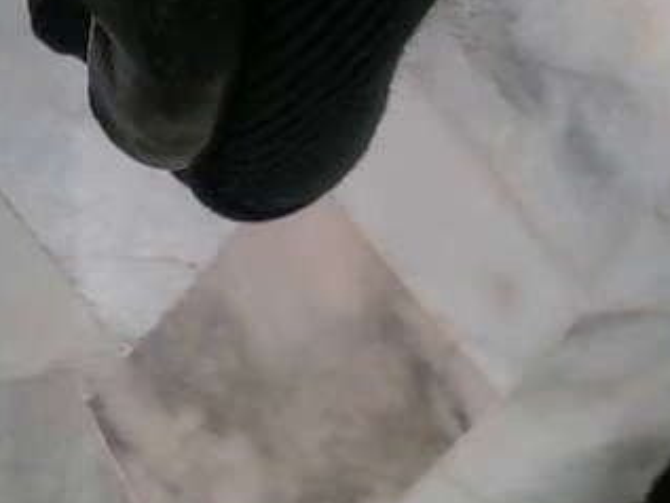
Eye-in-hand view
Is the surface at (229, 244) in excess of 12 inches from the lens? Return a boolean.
true
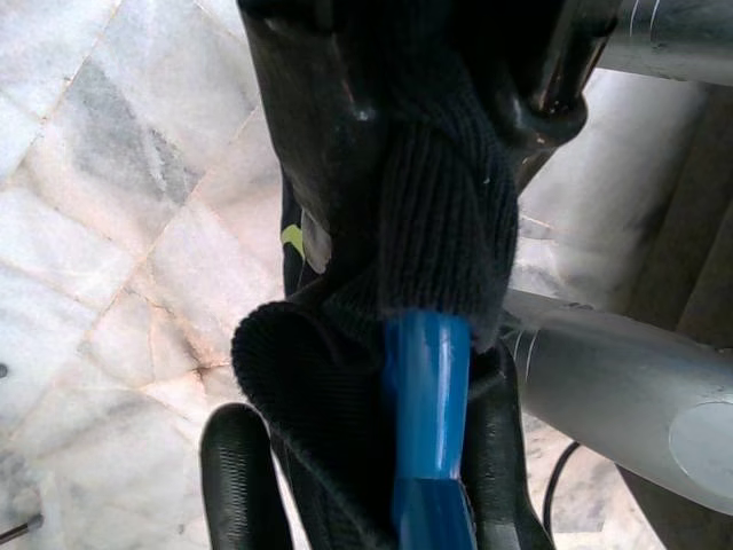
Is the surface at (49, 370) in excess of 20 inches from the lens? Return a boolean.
true
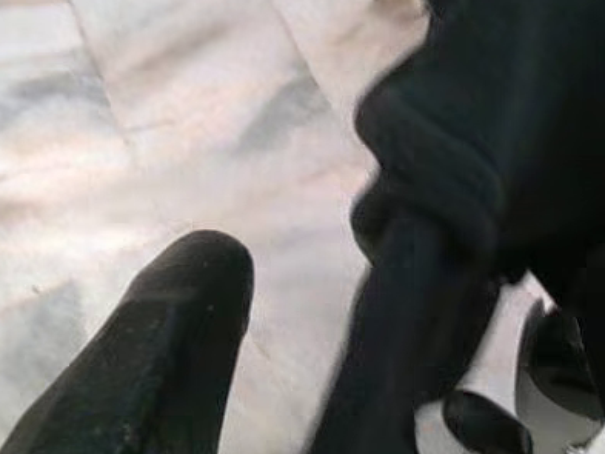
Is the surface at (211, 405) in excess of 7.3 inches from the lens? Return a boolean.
false
